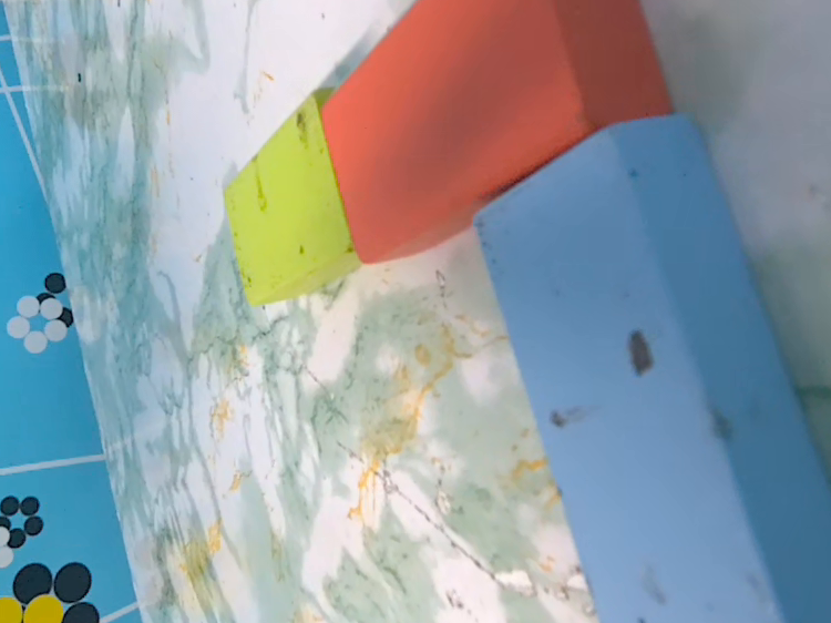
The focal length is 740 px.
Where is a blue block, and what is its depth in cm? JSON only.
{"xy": [699, 503], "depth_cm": 8.2}
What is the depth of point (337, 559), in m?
0.20
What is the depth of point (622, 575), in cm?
9.3
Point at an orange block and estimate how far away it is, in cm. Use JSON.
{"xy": [515, 60], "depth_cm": 9.4}
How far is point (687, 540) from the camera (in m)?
0.08
